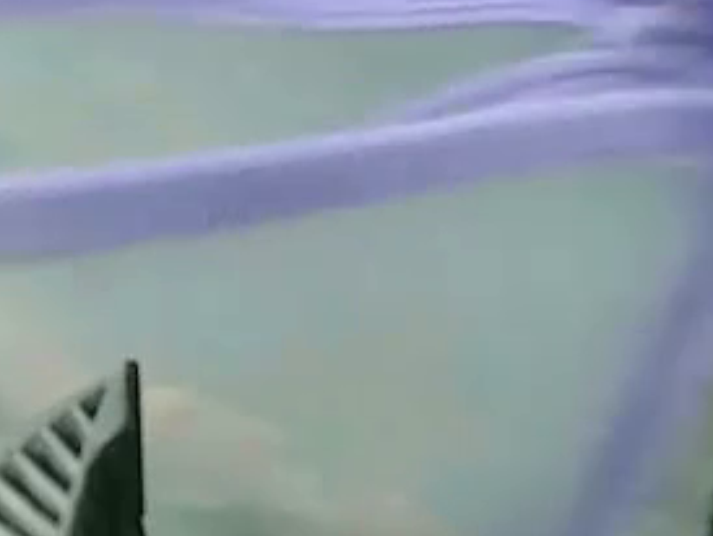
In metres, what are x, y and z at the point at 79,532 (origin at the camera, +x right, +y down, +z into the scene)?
(-0.024, 0.022, 0.099)

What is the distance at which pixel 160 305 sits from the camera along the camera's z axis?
1.119 feet

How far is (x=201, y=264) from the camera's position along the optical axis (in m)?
0.350

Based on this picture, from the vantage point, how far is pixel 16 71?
0.399 meters

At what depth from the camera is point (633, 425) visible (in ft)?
1.077

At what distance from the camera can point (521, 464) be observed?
0.316 metres

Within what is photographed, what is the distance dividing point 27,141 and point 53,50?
45 mm

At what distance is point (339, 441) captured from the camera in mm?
315

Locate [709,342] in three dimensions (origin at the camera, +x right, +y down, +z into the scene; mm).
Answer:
(101, 21, 353)

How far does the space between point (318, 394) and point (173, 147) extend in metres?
0.110

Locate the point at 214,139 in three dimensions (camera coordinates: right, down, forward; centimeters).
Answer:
(-4.7, -4.3, 38.8)

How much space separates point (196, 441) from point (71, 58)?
0.160 m

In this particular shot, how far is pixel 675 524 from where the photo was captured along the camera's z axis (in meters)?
0.320

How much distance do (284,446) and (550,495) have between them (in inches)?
2.76

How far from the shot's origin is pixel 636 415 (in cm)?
32.9

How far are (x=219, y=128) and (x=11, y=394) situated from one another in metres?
0.119

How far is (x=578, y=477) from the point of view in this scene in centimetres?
32.0
